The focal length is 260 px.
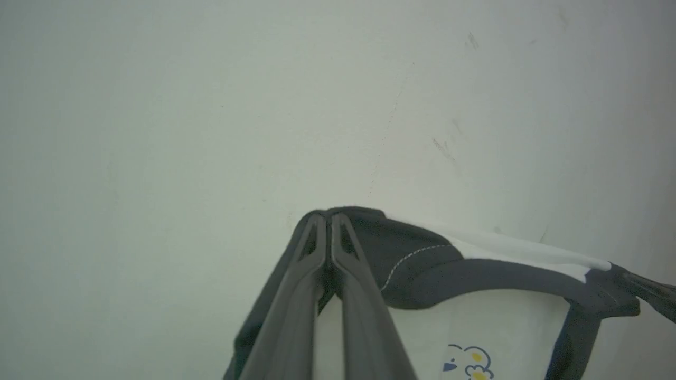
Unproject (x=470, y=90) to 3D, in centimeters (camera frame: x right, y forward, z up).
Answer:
(17.2, 32.8, 11.8)

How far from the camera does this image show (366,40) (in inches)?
12.28

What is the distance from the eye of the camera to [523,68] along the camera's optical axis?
0.327 m

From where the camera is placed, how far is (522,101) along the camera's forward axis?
0.325 m

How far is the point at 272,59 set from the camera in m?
0.313

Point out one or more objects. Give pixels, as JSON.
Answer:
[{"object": "garment", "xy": [475, 327]}]

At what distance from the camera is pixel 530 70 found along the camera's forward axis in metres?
0.328

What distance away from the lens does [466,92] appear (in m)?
0.329

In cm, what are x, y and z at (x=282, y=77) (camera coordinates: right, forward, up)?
(-6.4, 31.8, 12.9)

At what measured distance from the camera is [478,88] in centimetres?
32.5

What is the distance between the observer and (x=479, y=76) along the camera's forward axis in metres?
0.324

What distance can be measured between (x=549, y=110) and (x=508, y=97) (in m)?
0.060

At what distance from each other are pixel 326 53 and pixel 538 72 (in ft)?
0.905
